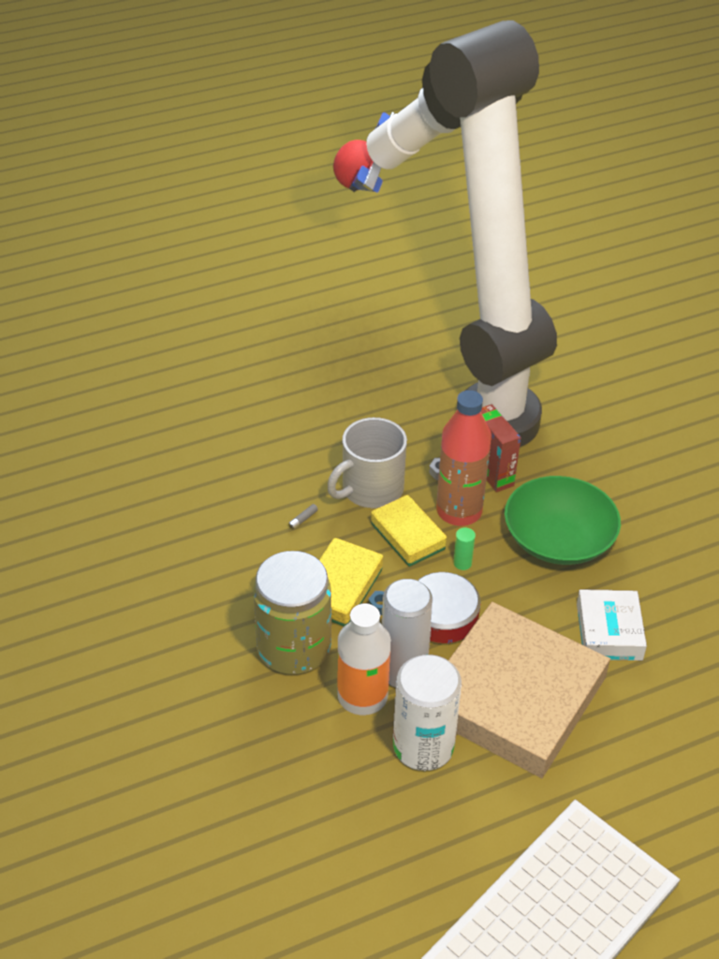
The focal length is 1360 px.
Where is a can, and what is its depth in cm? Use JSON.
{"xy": [426, 712], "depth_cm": 137.0}
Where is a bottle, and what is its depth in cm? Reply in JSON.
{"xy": [363, 662], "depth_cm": 143.2}
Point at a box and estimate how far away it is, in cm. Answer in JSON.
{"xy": [523, 687], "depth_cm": 148.3}
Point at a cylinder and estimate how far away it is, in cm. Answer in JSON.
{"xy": [463, 549], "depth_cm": 162.3}
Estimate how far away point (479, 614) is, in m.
1.60
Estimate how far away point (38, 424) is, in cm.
182.0
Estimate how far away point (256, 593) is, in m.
1.48
